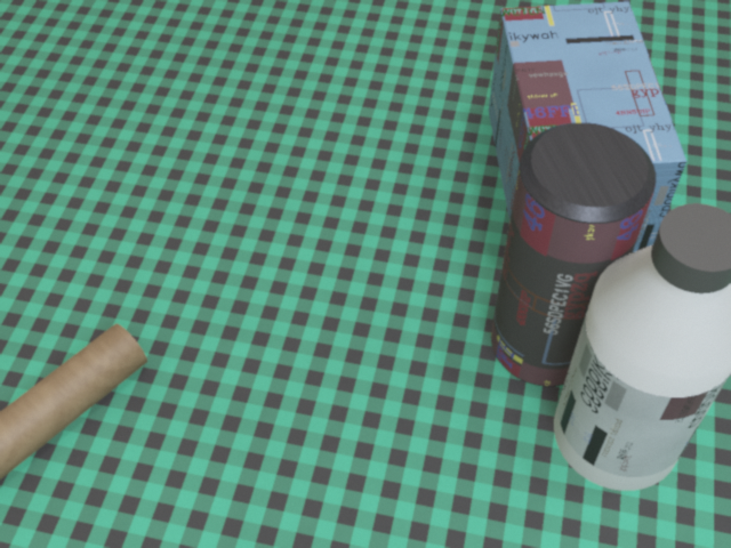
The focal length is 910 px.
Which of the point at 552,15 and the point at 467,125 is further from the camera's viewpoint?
the point at 467,125

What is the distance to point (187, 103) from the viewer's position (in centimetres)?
57.4

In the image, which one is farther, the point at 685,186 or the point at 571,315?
the point at 685,186

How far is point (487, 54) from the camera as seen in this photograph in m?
0.60

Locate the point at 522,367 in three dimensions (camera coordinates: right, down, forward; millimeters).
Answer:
(75, 45, 438)

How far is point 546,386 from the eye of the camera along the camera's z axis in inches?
17.54

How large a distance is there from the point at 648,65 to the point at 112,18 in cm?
36.0

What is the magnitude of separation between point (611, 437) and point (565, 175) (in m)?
0.11

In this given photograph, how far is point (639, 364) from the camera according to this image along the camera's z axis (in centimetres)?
33.7

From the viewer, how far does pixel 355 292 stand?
1.593 ft

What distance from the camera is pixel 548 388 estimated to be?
17.69 inches

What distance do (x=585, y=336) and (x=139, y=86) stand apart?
1.148 ft

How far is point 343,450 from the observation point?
17.01 inches

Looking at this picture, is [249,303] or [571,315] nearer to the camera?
[571,315]

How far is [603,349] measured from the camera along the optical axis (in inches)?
13.76

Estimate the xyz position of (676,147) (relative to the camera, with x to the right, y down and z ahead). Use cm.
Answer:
(14.9, -6.0, 43.7)

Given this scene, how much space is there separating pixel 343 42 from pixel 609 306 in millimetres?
327
